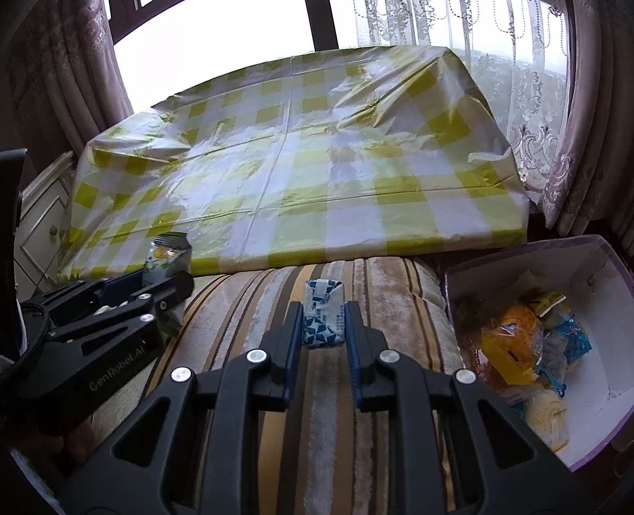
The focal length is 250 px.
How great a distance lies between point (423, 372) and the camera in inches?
2.77

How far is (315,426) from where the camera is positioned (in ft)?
0.325

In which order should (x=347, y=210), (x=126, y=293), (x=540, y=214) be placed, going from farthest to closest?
1. (x=540, y=214)
2. (x=347, y=210)
3. (x=126, y=293)

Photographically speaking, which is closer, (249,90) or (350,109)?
(350,109)

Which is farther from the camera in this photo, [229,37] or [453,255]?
[229,37]

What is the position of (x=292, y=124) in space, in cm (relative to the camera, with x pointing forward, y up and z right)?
(47.0, 27.5, -5.3)

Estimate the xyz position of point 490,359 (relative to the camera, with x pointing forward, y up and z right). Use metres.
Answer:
(0.174, -0.095, 0.155)

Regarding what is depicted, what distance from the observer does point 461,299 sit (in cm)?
26.7

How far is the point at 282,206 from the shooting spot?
0.296 meters

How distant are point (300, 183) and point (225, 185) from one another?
131 mm

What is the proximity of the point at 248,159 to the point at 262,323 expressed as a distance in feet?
1.156

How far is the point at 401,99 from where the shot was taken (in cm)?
35.1

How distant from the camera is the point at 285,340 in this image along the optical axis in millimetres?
93

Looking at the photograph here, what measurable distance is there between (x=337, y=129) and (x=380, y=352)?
43.5 cm

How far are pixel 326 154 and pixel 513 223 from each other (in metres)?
0.283

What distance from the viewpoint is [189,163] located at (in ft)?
1.585

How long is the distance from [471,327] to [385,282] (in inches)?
6.32

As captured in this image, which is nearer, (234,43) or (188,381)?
(188,381)

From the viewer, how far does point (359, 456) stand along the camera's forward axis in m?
0.085

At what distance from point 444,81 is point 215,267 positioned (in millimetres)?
423

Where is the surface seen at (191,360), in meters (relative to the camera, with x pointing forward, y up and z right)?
(0.138, -0.067, -0.081)

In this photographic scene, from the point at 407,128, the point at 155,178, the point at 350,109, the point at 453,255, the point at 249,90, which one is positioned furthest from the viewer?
the point at 249,90

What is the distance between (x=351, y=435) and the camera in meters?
0.094
